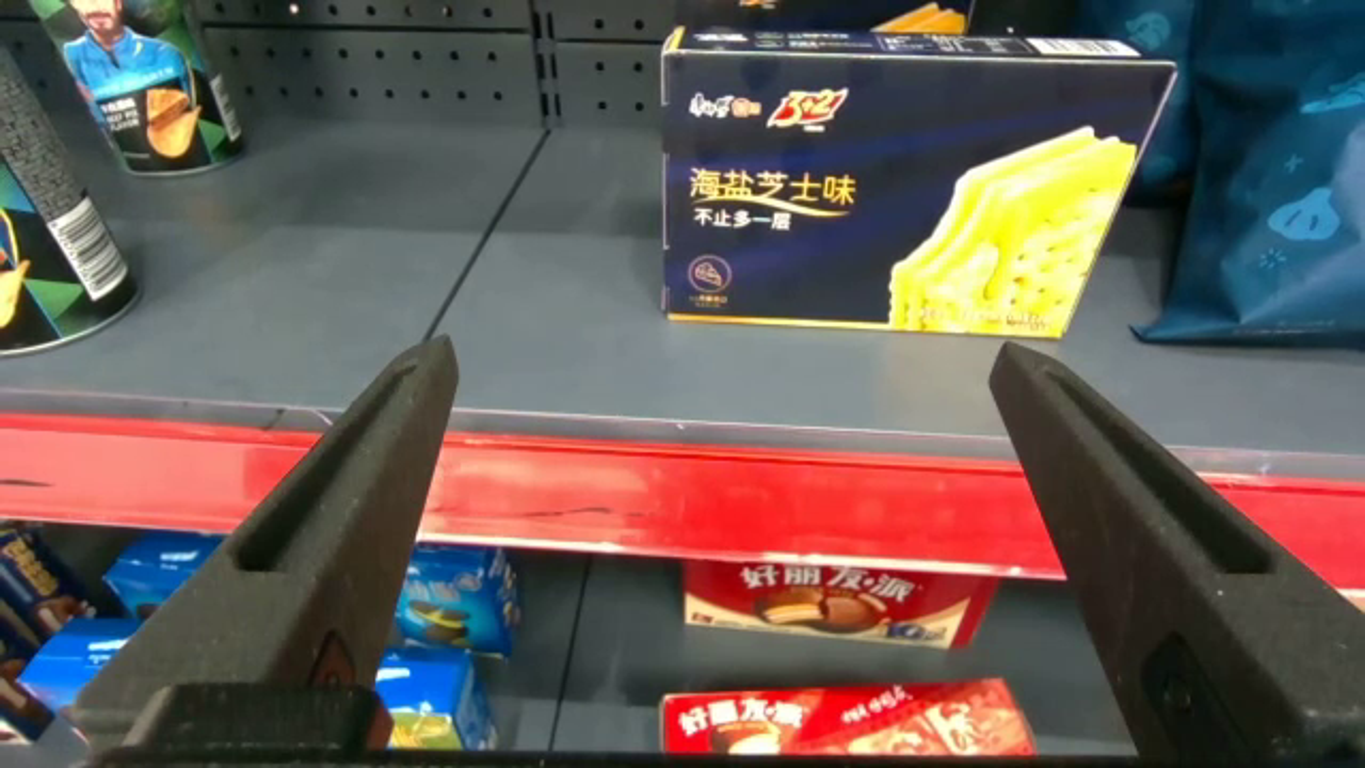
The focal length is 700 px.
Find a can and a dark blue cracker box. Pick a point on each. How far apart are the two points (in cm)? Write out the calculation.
Can: at (150, 84), depth: about 38.6 cm
Dark blue cracker box: at (898, 167), depth: about 24.1 cm
Difference in the image plane: about 38.2 cm
Depth difference = 38.6 - 24.1 = 14.5 cm
Total distance = sqrt(difference in the image plane^2 + depth difference^2) = sqrt(38.2^2 + 14.5^2) = 40.9 cm
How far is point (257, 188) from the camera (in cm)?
39.5
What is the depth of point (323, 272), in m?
0.33
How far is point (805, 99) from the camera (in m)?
0.23
